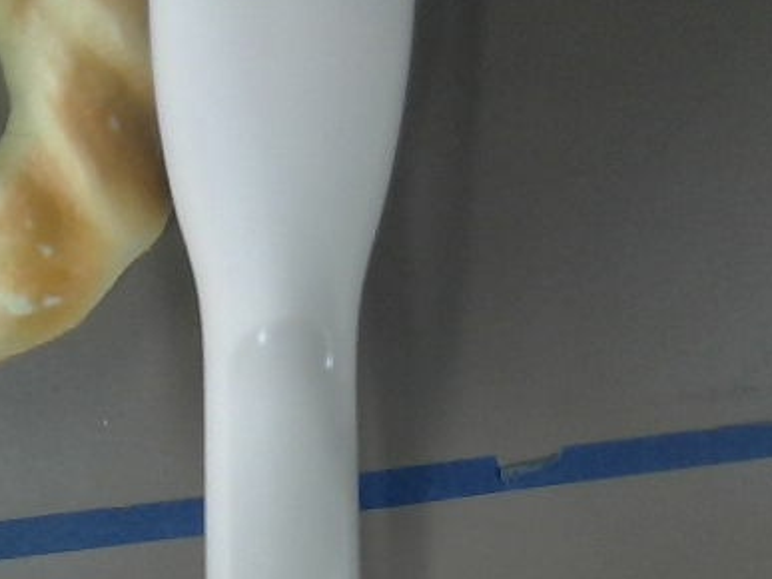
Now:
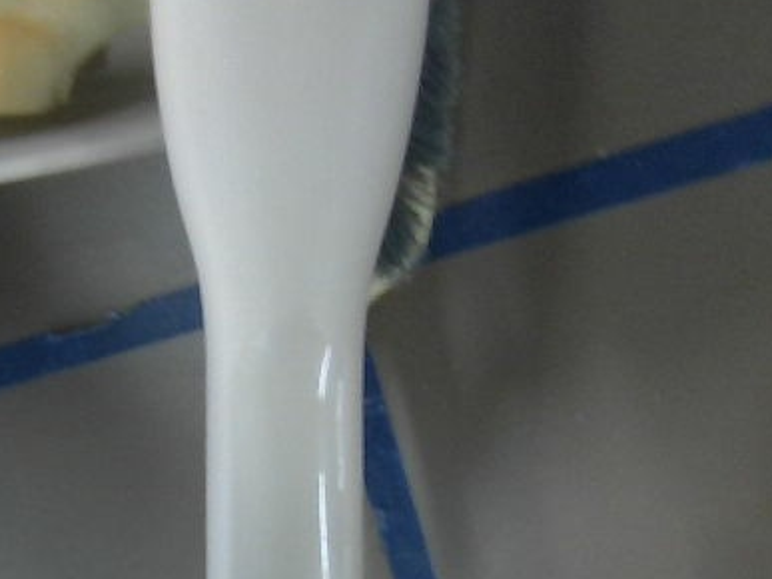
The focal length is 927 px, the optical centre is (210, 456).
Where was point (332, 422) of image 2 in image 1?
moved
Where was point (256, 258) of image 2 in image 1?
moved
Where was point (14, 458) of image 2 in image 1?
out of view
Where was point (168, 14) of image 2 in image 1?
moved
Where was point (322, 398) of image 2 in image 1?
moved
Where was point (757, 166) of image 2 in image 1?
out of view
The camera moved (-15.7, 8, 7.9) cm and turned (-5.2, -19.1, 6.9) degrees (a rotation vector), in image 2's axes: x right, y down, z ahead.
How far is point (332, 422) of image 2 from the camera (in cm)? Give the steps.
Match in image 1: it moved, so can't triangulate
Depth by eye ≈ 12.4 cm
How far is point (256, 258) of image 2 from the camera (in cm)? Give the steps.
Match in image 1: it moved, so can't triangulate
Depth by eye ≈ 12.1 cm
